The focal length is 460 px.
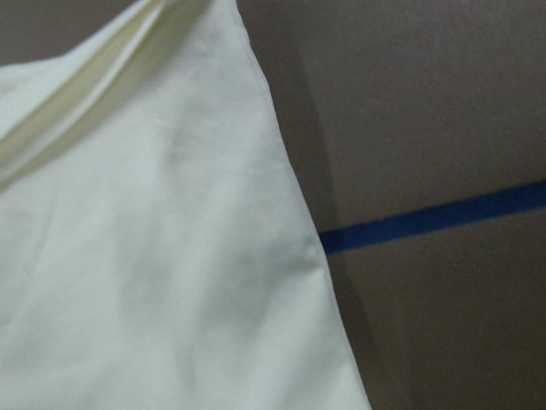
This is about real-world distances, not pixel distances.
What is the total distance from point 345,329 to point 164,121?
0.418 feet

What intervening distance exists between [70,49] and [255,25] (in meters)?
0.11

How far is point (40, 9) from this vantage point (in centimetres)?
26.2

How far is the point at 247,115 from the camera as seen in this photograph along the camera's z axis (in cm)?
20.8

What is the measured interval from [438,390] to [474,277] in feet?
0.15

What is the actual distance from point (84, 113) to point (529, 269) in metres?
0.21

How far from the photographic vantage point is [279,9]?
0.21 m

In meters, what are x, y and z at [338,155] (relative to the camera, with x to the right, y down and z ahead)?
(0.028, -0.021, 0.198)

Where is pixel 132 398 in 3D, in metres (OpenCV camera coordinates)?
(-0.066, 0.090, 0.214)

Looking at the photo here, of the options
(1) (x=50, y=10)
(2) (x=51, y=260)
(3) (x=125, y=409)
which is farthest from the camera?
(1) (x=50, y=10)

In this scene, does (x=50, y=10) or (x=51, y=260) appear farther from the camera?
(x=50, y=10)

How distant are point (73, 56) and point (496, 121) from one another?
0.21 m

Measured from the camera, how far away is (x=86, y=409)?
0.731 feet

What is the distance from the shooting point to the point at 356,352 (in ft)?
0.62

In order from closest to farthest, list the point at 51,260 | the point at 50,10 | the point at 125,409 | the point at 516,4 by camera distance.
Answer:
the point at 516,4 → the point at 125,409 → the point at 51,260 → the point at 50,10

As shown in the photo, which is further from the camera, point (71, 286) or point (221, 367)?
point (71, 286)

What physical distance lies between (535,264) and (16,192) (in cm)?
25.3

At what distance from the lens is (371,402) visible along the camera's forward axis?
185 millimetres

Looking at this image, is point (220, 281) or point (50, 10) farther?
point (50, 10)

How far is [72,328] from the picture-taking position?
0.751 ft

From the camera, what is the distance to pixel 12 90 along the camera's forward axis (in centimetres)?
25.6

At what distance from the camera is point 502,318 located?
17.2 cm

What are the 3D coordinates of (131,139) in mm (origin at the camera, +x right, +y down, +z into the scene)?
(-70, -32, 227)
